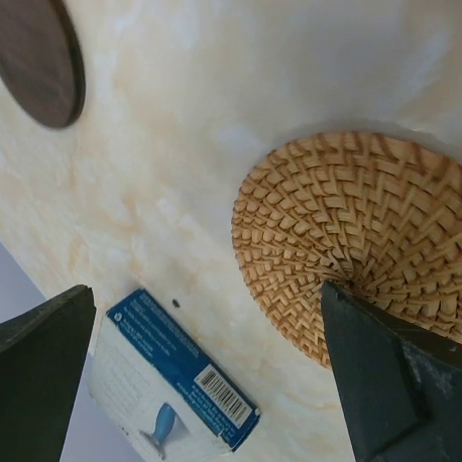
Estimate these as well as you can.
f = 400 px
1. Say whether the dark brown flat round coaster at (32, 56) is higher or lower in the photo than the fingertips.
Higher.
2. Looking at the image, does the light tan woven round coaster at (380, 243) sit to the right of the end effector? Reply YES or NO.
YES.
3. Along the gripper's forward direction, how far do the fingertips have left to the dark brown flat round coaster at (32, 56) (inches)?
5.0 inches.
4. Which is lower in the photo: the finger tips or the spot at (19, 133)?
The finger tips.
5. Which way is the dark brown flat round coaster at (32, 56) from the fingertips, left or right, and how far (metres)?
Left 0.093 metres.
